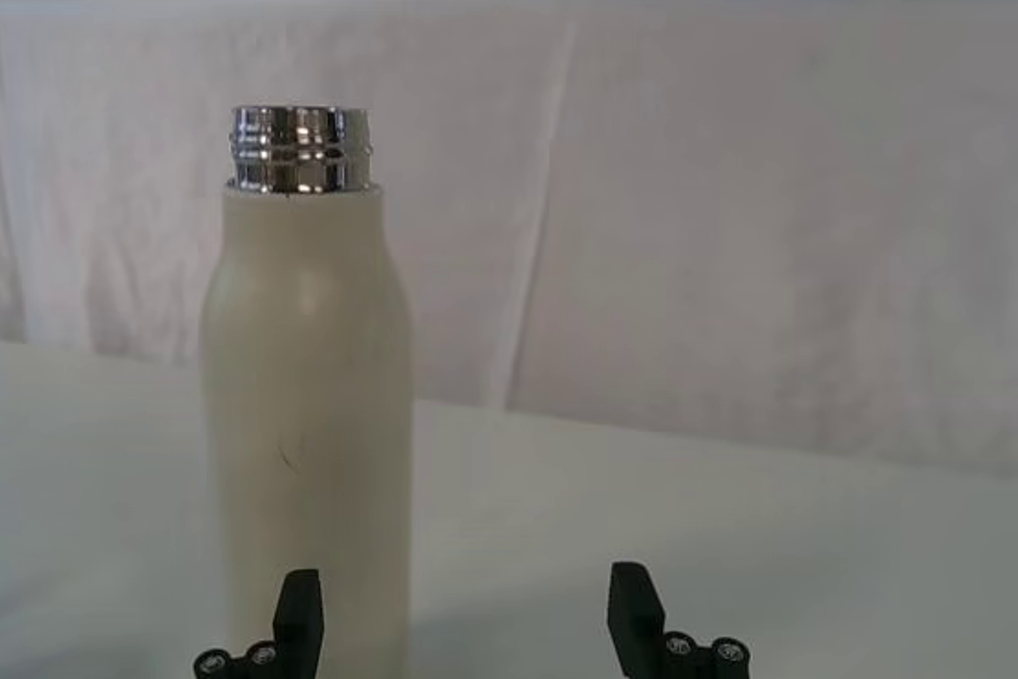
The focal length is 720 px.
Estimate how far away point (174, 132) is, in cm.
63.1
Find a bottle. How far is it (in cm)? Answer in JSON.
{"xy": [304, 324], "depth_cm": 19.9}
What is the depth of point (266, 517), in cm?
21.7
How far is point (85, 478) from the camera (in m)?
0.452
